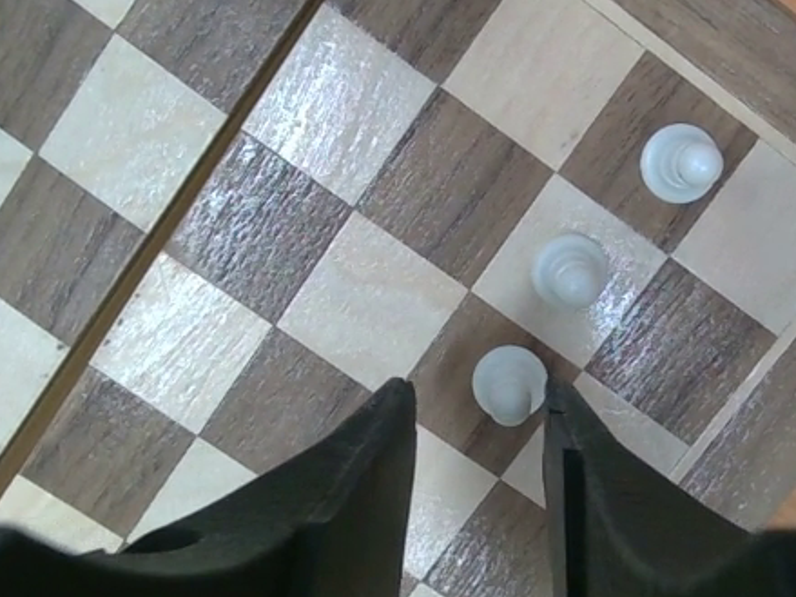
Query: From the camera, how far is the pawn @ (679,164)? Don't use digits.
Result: sixteen centimetres
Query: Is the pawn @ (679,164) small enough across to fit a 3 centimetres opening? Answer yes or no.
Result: yes
